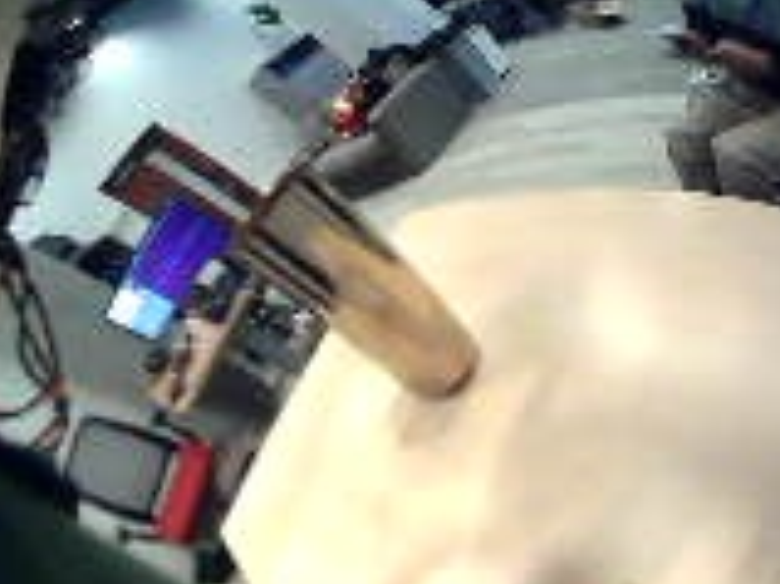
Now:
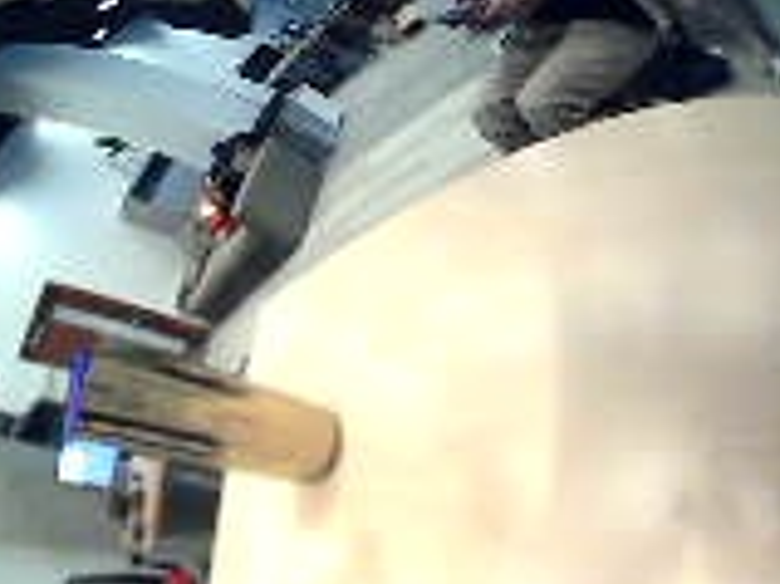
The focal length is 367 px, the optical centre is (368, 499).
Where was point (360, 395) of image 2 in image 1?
[505, 335]
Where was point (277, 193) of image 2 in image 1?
[418, 115]
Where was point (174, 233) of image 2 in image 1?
[296, 117]
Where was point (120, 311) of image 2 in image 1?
[218, 175]
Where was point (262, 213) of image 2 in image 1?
[397, 128]
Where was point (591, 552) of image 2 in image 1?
[696, 554]
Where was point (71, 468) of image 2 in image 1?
[121, 310]
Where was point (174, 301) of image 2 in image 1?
[272, 182]
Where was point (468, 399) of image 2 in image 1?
[626, 384]
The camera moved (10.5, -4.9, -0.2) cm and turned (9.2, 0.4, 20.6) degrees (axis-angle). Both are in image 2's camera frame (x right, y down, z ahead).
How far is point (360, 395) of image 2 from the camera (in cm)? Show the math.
In image 1: (505, 335)
Lens distortion: too large to triangulate
Estimated depth ≈ 42.9 cm
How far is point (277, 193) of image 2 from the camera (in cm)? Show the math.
In image 1: (418, 115)
Lens distortion: too large to triangulate
Estimated depth ≈ 206.0 cm
